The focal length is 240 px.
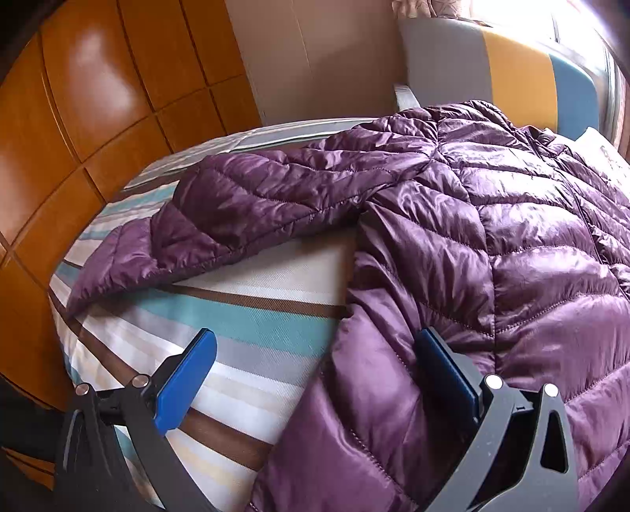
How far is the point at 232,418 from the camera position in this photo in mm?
102

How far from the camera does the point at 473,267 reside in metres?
0.105

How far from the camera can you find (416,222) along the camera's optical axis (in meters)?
0.138

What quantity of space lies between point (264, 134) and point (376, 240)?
379 mm

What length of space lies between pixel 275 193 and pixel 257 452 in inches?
7.17

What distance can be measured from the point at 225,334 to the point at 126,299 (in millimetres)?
138

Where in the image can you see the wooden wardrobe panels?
[99,91]

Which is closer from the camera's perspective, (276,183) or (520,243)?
(520,243)

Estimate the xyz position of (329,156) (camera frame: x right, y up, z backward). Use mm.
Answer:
(16, 102, -216)

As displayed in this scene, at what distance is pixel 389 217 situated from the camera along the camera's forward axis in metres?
0.139

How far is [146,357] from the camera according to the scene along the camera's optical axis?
13.8 cm

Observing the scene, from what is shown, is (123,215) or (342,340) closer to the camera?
(342,340)

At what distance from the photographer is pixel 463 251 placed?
11.3 cm

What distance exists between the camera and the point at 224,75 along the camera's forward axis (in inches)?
38.91

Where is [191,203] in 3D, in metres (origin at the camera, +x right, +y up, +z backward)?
(-0.122, 0.060, -0.215)

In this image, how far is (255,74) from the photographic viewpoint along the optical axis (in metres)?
1.155

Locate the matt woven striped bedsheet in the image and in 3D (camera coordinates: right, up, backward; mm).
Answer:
[252, 315], at (-39, -33, -149)

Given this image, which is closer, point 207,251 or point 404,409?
point 404,409

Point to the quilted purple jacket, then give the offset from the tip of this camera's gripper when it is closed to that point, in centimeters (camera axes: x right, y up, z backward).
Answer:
(492,221), offset (12.1, 6.3, 0.2)

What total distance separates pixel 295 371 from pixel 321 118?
1.510m
